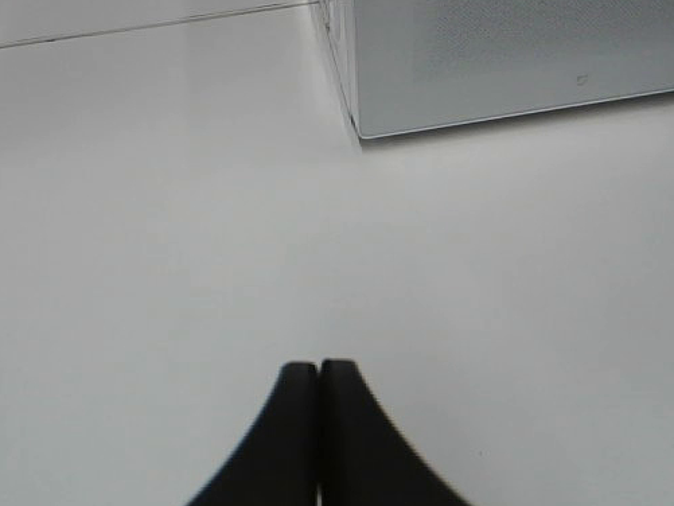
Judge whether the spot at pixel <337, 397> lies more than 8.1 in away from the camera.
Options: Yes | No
No
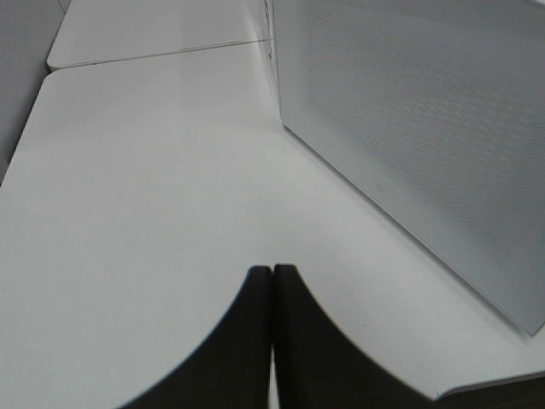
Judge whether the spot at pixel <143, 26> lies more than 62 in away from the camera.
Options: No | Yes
No
